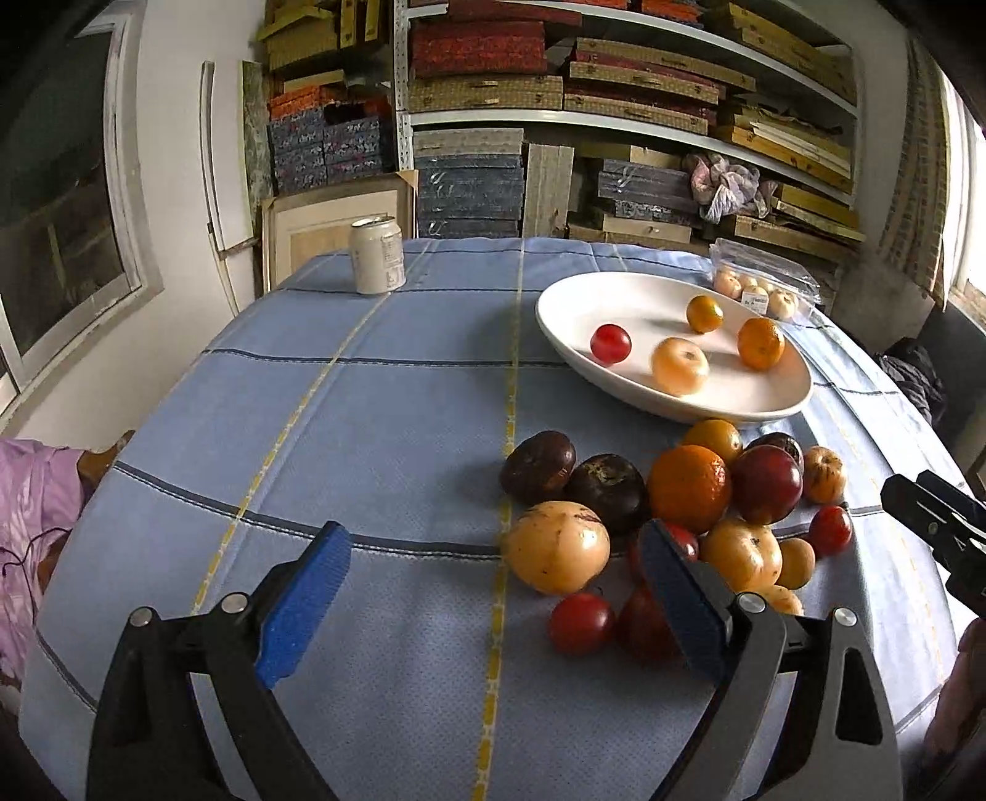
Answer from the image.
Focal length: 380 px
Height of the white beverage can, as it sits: 85 mm.
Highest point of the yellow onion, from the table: 35 mm.
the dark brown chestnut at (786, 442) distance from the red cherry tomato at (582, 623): 155 mm.
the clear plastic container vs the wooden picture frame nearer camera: The clear plastic container.
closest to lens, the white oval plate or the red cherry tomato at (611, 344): The red cherry tomato.
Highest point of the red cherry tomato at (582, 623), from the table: 23 mm.
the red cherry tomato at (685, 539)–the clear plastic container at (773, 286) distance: 500 mm.
